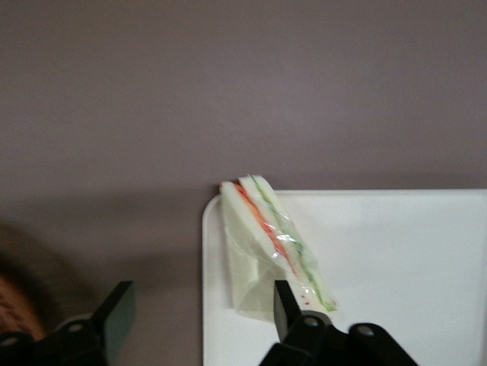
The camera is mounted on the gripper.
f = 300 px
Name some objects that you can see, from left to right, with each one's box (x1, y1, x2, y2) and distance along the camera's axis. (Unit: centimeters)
white tray: [202, 190, 487, 366], 36.0 cm
wrapped sandwich: [221, 175, 336, 321], 29.4 cm

